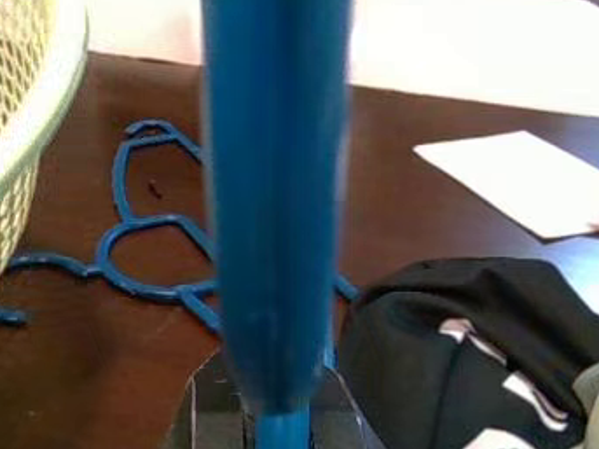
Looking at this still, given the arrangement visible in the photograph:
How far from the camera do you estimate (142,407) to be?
27.9 centimetres

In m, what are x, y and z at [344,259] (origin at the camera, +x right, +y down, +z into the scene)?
(0.022, 0.017, 0.373)

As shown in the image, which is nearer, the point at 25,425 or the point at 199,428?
the point at 199,428

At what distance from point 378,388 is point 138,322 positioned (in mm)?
119

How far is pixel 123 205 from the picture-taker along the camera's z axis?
406 mm

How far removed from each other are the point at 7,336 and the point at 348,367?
0.150 metres

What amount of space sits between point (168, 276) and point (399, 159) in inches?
7.72

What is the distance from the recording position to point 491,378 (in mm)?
273

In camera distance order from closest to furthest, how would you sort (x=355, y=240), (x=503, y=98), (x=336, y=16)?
(x=336, y=16), (x=355, y=240), (x=503, y=98)

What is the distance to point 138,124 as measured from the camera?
49.8 cm

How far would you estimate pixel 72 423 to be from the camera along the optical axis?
0.875 ft

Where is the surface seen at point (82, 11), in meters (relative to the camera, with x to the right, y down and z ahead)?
(-0.084, -0.082, 0.273)

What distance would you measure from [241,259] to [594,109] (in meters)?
0.704

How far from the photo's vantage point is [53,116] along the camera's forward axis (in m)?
0.220

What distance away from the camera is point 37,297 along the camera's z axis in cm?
32.9

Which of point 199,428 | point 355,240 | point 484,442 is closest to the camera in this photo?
point 199,428

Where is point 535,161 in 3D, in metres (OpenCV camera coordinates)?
(0.151, -0.041, 0.498)

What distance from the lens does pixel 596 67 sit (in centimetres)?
69.2

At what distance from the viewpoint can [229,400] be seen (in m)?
0.080

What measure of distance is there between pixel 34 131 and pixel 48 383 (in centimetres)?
11.7

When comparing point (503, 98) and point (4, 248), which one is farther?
point (503, 98)

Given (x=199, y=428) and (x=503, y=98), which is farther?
(x=503, y=98)

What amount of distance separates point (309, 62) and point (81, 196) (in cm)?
38.8
